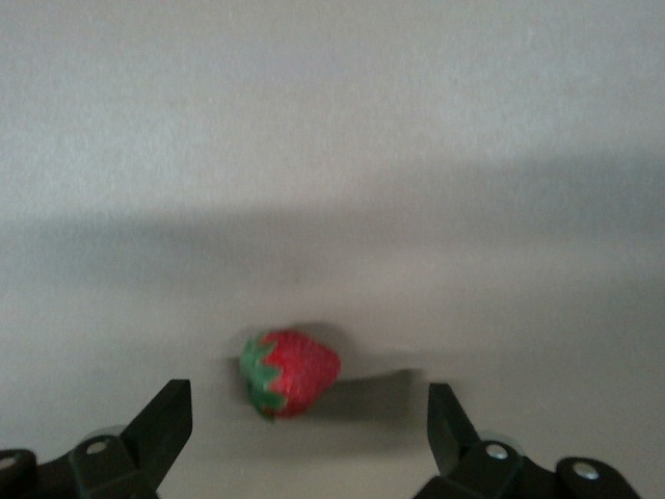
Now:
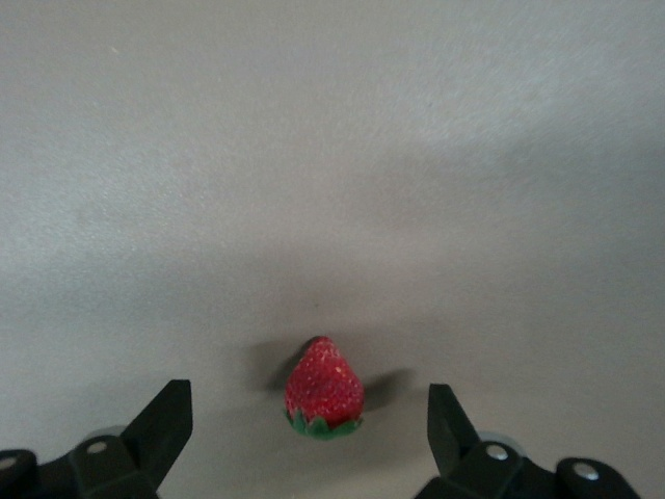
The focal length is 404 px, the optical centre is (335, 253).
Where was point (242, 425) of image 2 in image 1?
[201, 393]
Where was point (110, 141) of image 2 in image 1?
[102, 66]
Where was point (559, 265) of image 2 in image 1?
[565, 282]
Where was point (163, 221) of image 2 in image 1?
[148, 164]
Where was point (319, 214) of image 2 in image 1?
[316, 183]
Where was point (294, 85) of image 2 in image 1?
[311, 36]
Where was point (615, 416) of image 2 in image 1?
[593, 449]
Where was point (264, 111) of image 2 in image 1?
[274, 60]
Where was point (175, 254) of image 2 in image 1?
[155, 200]
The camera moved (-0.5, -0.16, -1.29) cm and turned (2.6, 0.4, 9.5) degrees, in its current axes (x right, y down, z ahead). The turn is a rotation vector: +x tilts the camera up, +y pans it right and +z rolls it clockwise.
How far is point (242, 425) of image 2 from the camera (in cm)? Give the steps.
Same point in image 1: (201, 393)
Lens distortion: small
With the camera's turn undone = (201, 393) rotated by (-2.6, -0.4, -9.5) degrees = (222, 435)
Parallax in x = 222 - 242 = -20 px
Pixels from centre = 222 - 335 = -113 px
Depth = (focal length · move right - pixels from centre · move ahead) / parallax = (404 · (-0.5) - (-113) · (-1.29)) / (-20) = (-202 - 145.77) / (-20) = -347.77 / (-20) = 17.4 cm
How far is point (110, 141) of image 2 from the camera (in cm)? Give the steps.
Same point in image 1: (102, 66)
Lens distortion: small
With the camera's turn undone = (102, 66) rotated by (-2.6, -0.4, -9.5) degrees = (76, 127)
Parallax in x = 76 - 110 = -34 px
Pixels from centre = 76 - 335 = -259 px
Depth = (focal length · move right - pixels from centre · move ahead) / parallax = (404 · (-0.5) - (-259) · (-1.29)) / (-34) = (-202 - 334.11) / (-34) = -536.11 / (-34) = 15.8 cm
